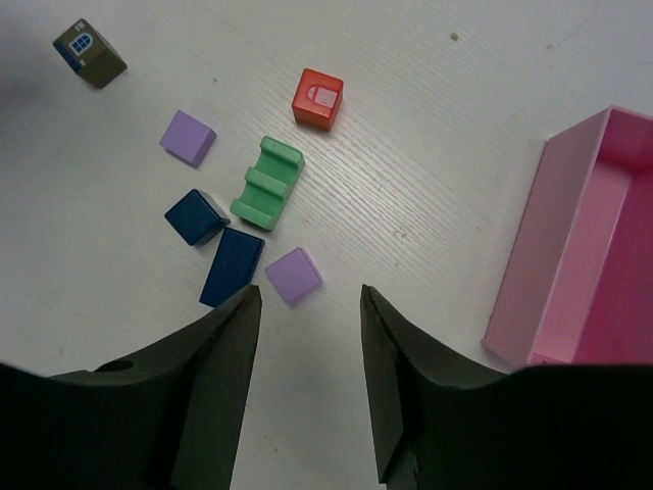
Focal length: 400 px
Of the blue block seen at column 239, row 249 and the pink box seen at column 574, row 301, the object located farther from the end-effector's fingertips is the pink box.
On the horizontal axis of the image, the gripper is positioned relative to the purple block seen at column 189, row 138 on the right.
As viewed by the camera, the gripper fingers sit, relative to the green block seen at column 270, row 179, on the right.
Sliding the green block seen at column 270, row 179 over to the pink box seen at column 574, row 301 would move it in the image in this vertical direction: down.
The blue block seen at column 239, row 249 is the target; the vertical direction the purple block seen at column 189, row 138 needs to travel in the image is down.
